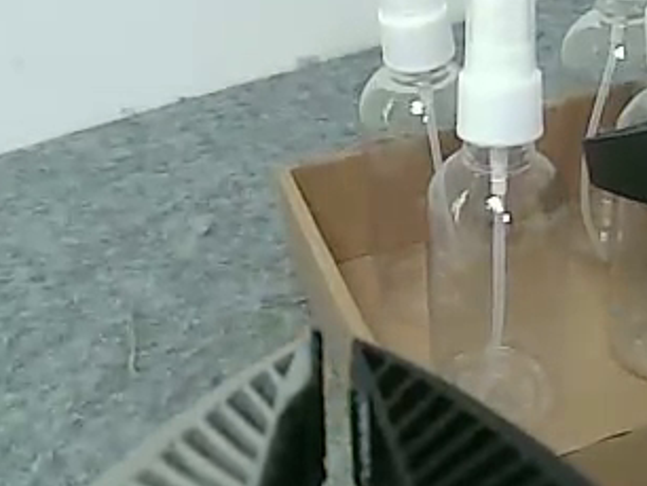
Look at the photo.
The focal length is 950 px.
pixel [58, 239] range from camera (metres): 0.424
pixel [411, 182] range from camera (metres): 0.318
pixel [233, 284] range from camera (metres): 0.385
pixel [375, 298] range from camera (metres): 0.364
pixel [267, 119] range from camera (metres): 0.483
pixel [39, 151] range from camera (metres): 0.484
